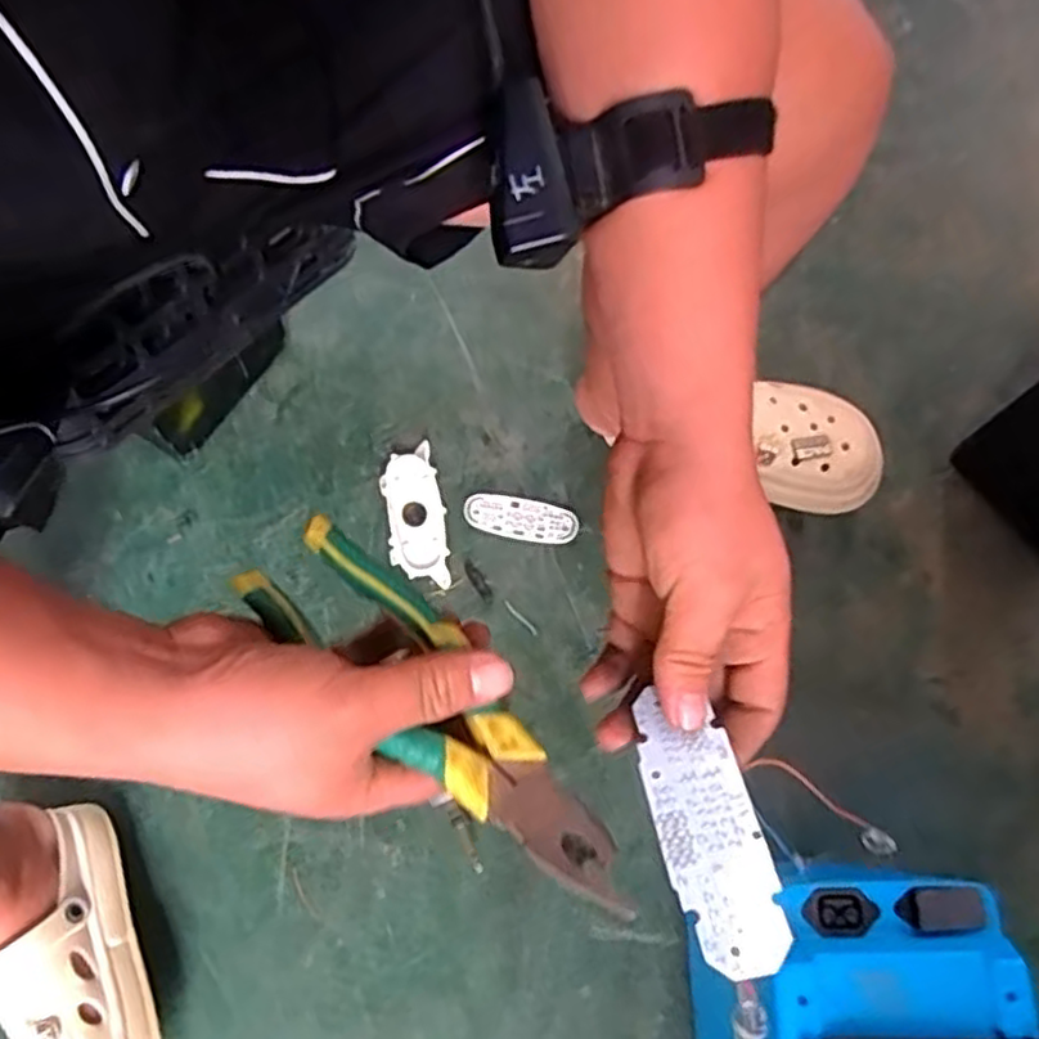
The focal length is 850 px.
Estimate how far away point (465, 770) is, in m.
0.33
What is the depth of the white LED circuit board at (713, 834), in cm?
31.7
